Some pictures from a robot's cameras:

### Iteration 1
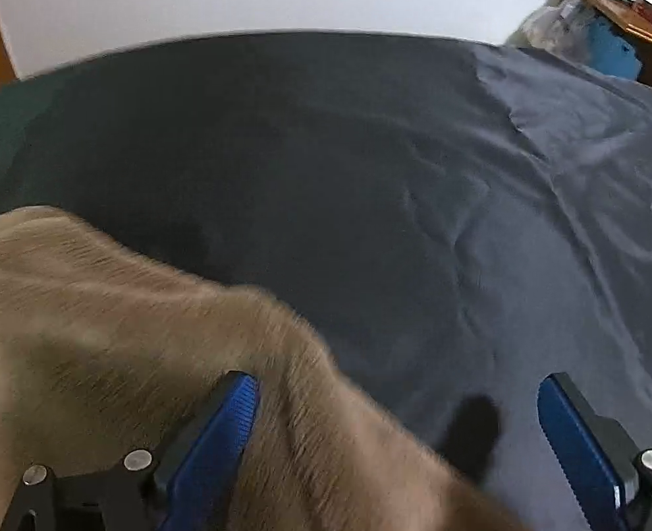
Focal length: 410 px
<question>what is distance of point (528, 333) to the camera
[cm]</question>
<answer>About 14.6 cm.</answer>
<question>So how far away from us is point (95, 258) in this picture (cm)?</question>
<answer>About 15.1 cm.</answer>
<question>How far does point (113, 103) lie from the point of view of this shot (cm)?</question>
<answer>About 25.0 cm.</answer>
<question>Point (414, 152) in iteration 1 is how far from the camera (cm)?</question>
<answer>About 20.5 cm.</answer>
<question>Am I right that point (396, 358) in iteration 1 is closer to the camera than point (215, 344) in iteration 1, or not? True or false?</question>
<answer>False.</answer>

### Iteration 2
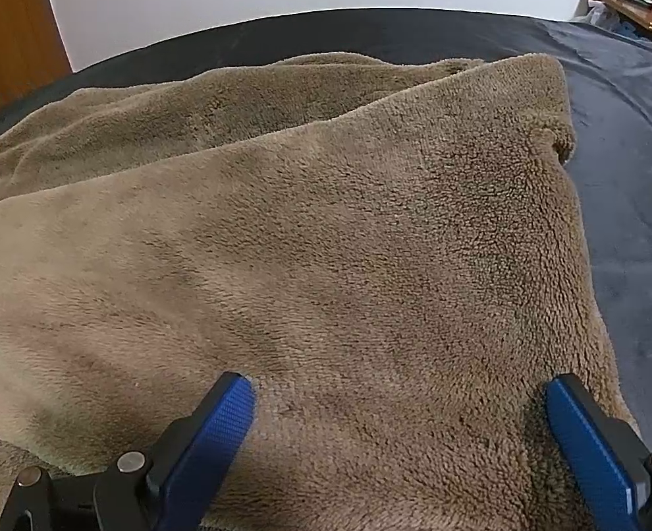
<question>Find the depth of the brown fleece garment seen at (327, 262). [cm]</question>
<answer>About 14.0 cm.</answer>
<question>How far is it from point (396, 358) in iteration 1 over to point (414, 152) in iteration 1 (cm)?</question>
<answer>About 11.4 cm.</answer>

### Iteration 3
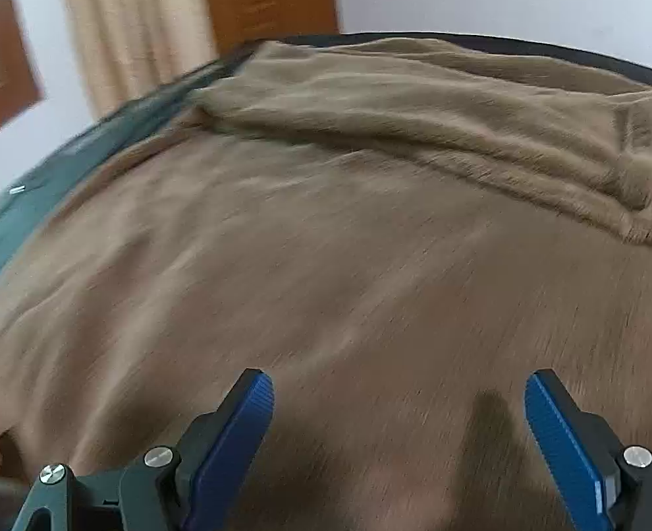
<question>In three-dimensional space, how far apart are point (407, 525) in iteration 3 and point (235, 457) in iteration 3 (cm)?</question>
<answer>About 6.1 cm.</answer>
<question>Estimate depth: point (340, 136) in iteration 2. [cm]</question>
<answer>About 16.4 cm.</answer>
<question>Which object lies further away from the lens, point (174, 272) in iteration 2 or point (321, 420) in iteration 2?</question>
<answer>Point (174, 272) in iteration 2.</answer>
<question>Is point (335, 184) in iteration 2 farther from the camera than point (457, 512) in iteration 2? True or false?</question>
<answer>True.</answer>
